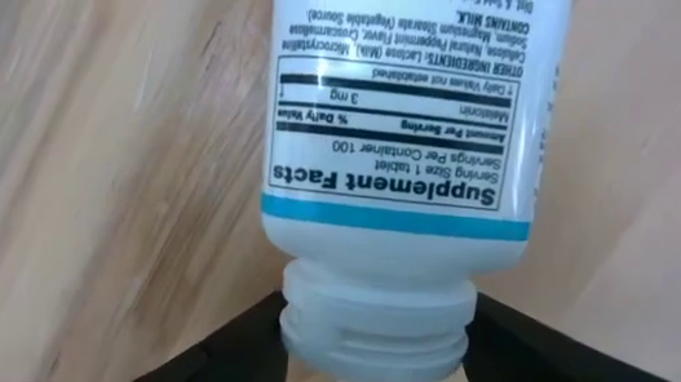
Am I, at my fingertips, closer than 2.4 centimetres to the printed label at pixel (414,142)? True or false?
False.
